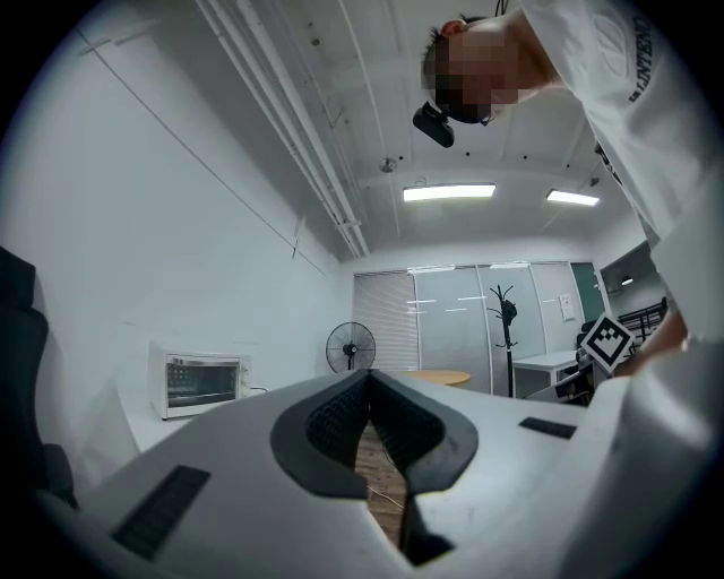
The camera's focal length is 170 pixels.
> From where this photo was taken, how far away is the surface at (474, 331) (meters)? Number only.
2.324
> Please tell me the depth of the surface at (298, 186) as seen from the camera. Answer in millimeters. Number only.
1972
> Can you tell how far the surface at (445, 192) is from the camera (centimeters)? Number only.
183.4
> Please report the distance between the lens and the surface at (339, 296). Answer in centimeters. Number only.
297.2
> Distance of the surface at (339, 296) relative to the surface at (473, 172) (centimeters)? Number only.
307.5
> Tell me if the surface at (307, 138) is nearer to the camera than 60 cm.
no
